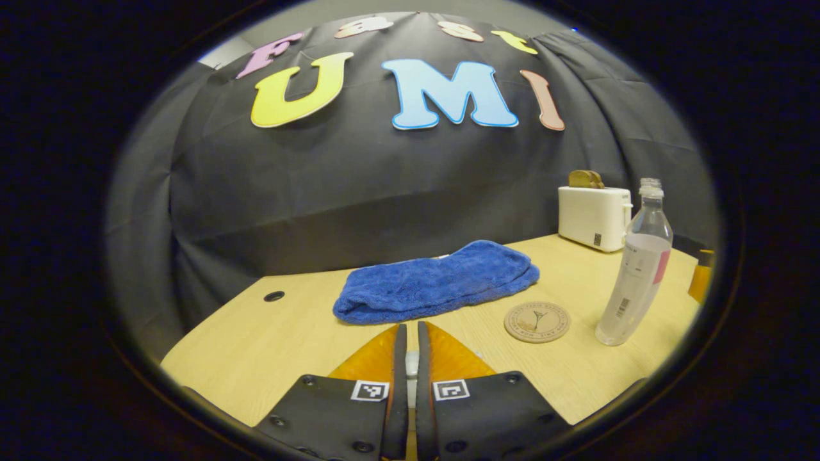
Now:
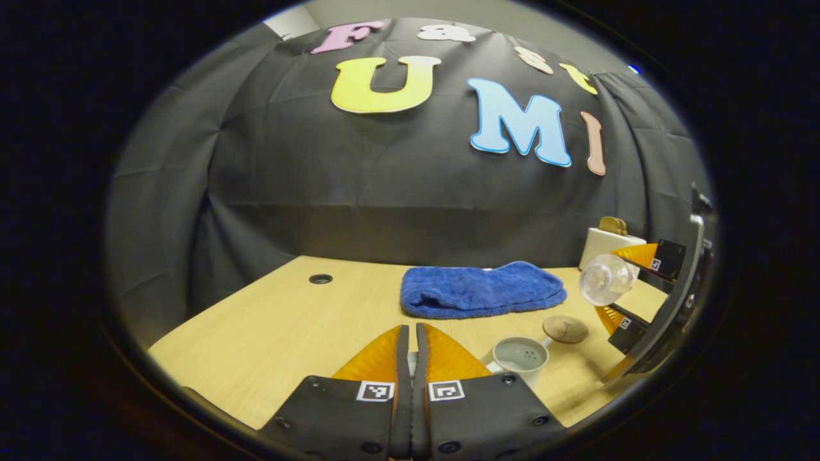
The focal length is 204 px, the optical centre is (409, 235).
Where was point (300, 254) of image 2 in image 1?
[262, 275]
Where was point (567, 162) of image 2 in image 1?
[514, 122]
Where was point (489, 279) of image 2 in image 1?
[435, 269]
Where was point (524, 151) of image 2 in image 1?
[457, 119]
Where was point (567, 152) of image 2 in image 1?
[511, 112]
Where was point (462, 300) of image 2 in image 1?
[398, 300]
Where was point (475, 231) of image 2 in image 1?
[421, 218]
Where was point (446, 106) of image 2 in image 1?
[364, 95]
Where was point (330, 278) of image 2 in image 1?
[283, 294]
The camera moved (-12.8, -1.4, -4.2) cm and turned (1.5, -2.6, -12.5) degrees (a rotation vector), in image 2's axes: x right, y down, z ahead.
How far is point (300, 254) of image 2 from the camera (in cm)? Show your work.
In image 1: (262, 275)
Lens distortion: too large to triangulate
Estimated depth ≈ 60.3 cm
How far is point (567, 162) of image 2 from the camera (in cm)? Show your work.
In image 1: (514, 122)
Lens distortion: too large to triangulate
Estimated depth ≈ 50.7 cm
